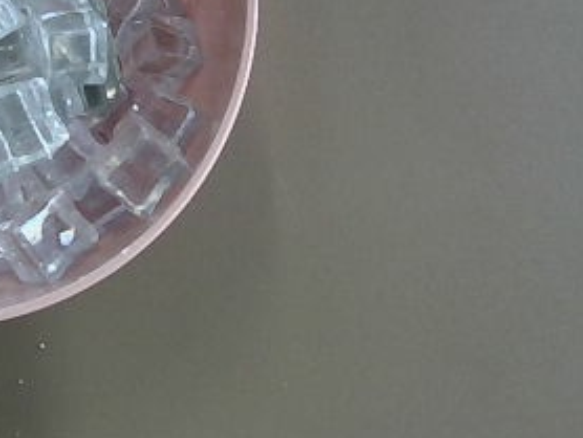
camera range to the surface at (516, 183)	39.5 cm
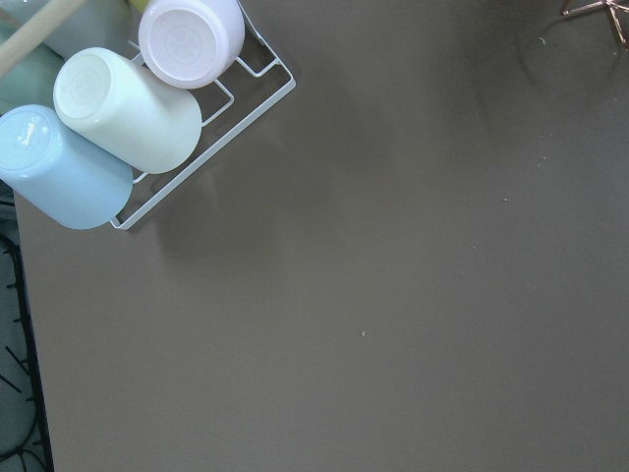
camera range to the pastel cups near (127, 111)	30.2 cm
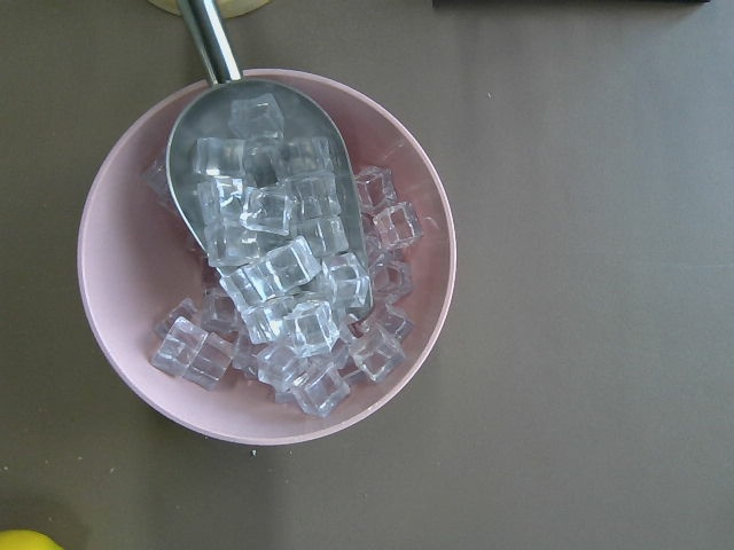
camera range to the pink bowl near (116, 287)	29.7 cm
